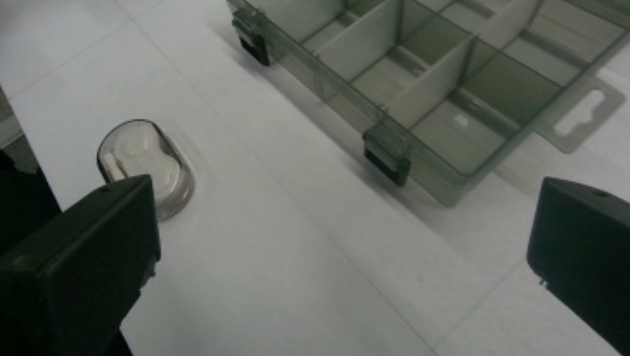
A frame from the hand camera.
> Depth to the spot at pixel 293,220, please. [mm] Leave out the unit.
199
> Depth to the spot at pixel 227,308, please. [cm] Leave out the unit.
18.4
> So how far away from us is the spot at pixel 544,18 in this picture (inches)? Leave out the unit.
9.0
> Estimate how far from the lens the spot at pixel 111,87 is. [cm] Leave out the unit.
25.8
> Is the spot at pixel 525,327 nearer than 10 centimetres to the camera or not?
no
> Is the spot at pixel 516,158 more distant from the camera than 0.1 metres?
yes
